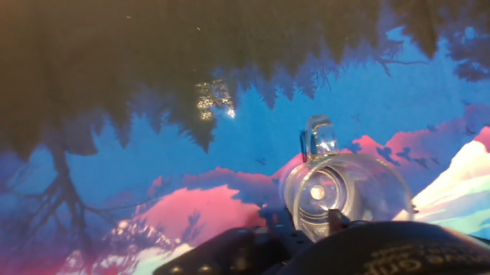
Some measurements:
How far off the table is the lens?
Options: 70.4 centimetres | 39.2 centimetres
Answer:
39.2 centimetres
